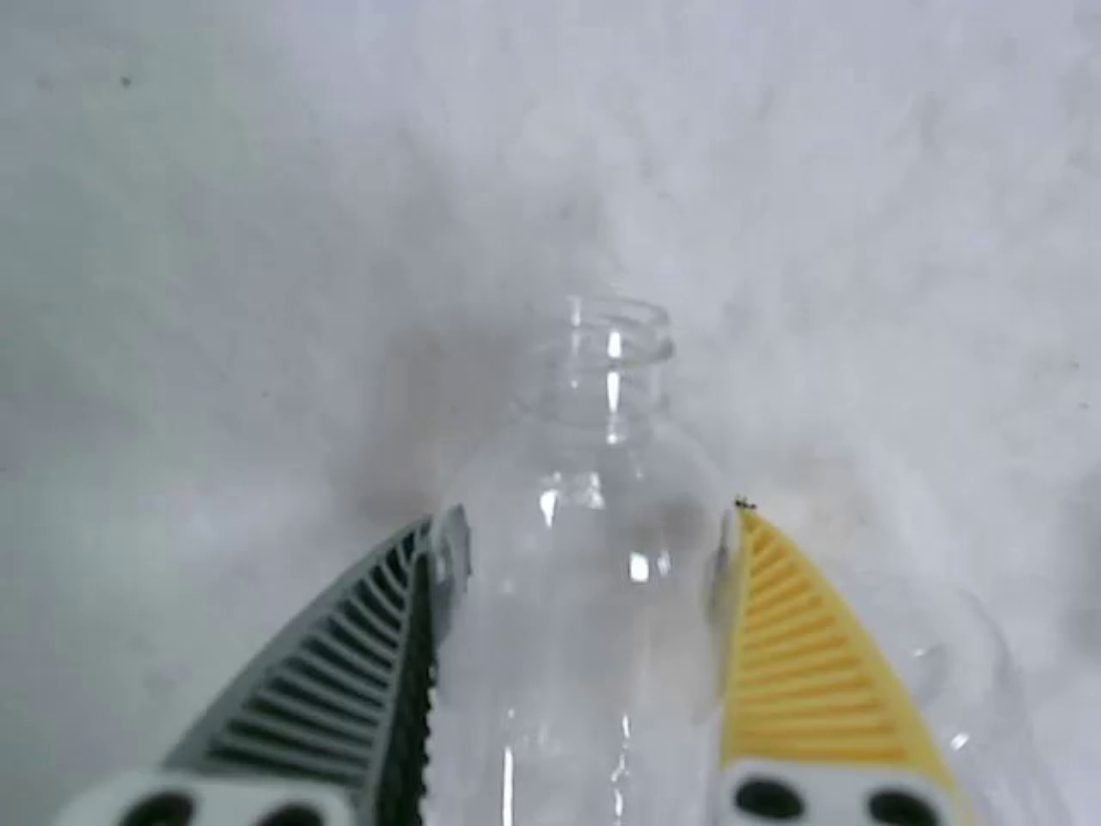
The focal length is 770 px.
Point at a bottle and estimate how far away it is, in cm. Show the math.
Pixel: (578, 713)
Edges: (437, 559), (715, 568)
Apparent span = √((715 - 437)² + (568 - 559)²) = 278 px
Actual span ≈ 4.6 cm
Depth = focal length × actual span / apparent span = 770 × 4.6 / 278 = 12.7 cm
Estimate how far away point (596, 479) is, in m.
0.126
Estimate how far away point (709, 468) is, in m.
0.131
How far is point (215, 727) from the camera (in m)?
0.083
